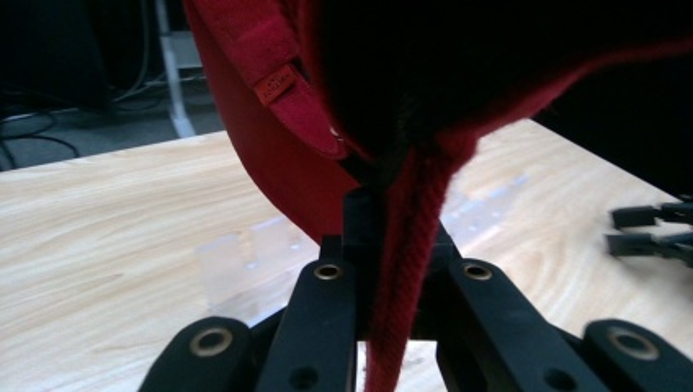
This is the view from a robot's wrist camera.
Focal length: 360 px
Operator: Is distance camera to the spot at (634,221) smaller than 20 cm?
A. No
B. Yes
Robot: A
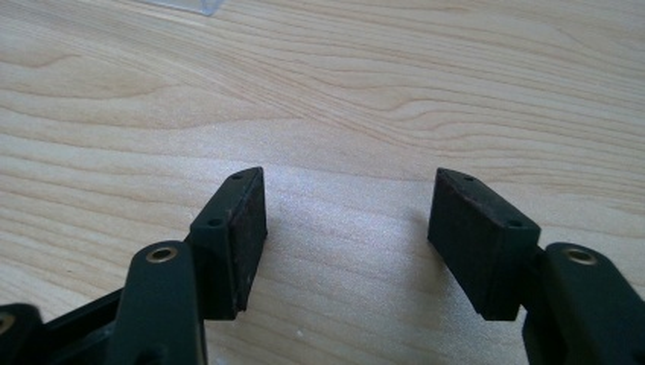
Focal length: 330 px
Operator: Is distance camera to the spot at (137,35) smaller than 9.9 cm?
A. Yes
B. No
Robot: B
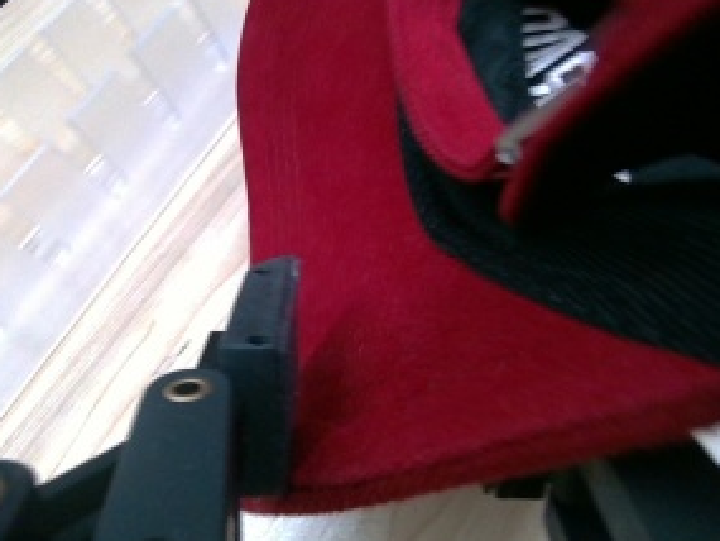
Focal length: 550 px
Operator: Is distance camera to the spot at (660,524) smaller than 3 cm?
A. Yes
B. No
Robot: B
